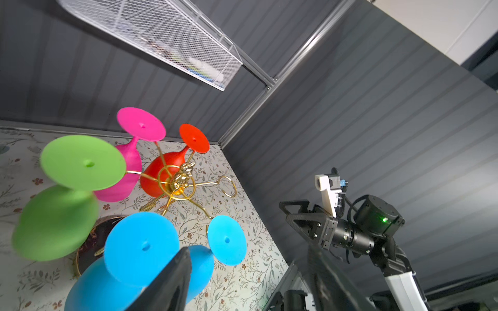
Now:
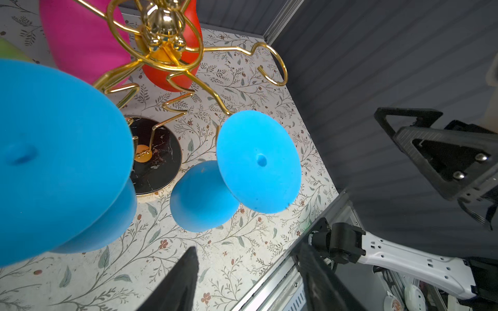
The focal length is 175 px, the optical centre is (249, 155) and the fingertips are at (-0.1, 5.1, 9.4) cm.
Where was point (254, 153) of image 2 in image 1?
[223, 236]
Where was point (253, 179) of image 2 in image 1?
[223, 249]
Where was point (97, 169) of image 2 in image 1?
[168, 251]
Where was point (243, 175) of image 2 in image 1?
[218, 247]
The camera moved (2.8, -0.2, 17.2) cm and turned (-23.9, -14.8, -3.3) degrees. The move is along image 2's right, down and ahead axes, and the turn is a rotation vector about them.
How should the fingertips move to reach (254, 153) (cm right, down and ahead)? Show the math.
Match in image 1: (223, 236)
Lens distortion: small
Without the rotation = (223, 236) rotated by (23.9, 14.8, 3.3) degrees = (267, 157)
Parallax in x = 267 - 254 = 13 px
Pixels from centre = 267 - 249 = 18 px
Depth = (focal length * move right - pixels from centre * move ahead) / parallax = (175 * 2.8 - 18 * 17.2) / 13 = (490 - 309.6) / 13 = 180.4 / 13 = 13.9 cm
Right of the camera = (x - centre x) * depth / focal length = (254 - 249) * 13.9 / 175 = 0.4 cm
Down from the camera = (y - centre y) * depth / focal length = (153 - 155) * 13.9 / 175 = -0.2 cm
From the fingertips = (right, down, depth) - fingertips = (0.4, -0.2, 13.9) - (-0.1, 5.1, 9.4) = (0.5, -5.3, 4.5) cm
Would closing now pinch that exact spot? no
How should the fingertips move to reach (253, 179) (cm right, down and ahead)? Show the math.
Match in image 1: (223, 249)
Lens distortion: small
Without the rotation = (223, 249) rotated by (23.9, 14.8, 3.3) degrees = (267, 168)
Parallax in x = 267 - 253 = 14 px
Pixels from centre = 267 - 249 = 18 px
Depth = (focal length * move right - pixels from centre * move ahead) / parallax = (175 * 2.8 - 18 * 17.2) / 14 = (490 - 309.6) / 14 = 180.4 / 14 = 12.9 cm
Right of the camera ~ 0.3 cm
Down from the camera ~ 1.6 cm
From the fingertips = (right, down, depth) - fingertips = (0.3, 1.6, 12.9) - (-0.1, 5.1, 9.4) = (0.4, -3.5, 3.5) cm
Would closing now pinch that exact spot? no
